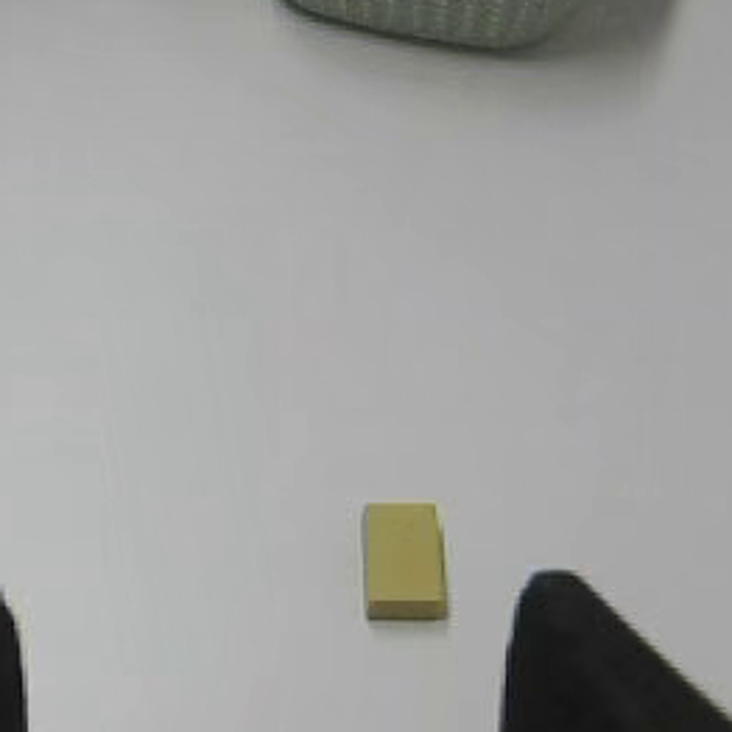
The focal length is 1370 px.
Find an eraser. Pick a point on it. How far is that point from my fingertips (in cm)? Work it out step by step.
Where the fingertips would meet: at (272, 689), depth ≈ 12.1 cm
Eraser: at (406, 562), depth ≈ 37.4 cm
Forward = object depth - fingertip depth = 37.4 - 12.1 = 25.3 cm
Right of the fingertips ≈ 3.4 cm
Down from the fingertips ≈ 1.9 cm
Straight-line distance = √(forward² + right² + down²) = √(25.3² + 3.4² + 1.9²) = 25.6 cm
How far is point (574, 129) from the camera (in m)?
0.501
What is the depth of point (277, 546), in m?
0.389
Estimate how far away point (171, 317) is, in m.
0.441
